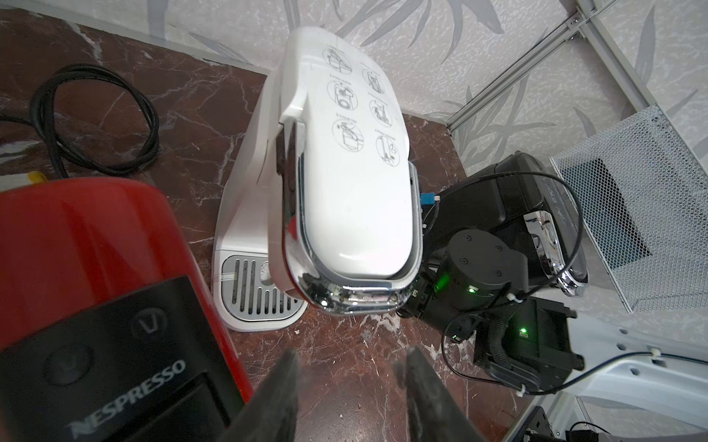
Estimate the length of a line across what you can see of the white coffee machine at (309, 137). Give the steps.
Actual size ≈ 17.5 cm
Endpoints: (303, 27), (320, 308)
Size in pixels = √((320 − 303)² + (308 − 27)²) = 282 px
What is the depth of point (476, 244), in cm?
23.2
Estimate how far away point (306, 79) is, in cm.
15.7
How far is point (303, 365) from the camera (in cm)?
31.6
